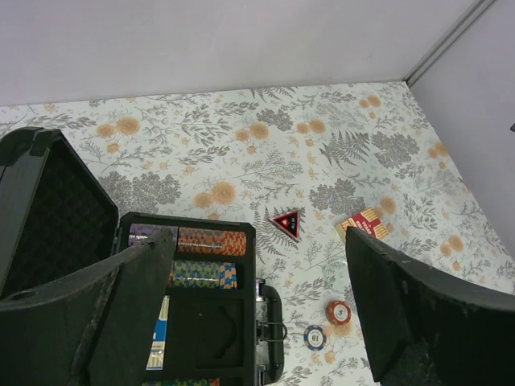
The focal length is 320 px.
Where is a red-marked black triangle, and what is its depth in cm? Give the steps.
Location: (286, 223)
Edge pixels: (275, 225), (298, 225)
Size in the image = 298 - 275 = 23 px
Actual size ≈ 4.6 cm
Depth = focal length * actual size / size in the image = 320 * 4.6 / 23 = 64.0 cm
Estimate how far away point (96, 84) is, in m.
0.566
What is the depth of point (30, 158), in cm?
26.2
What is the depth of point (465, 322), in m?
0.061
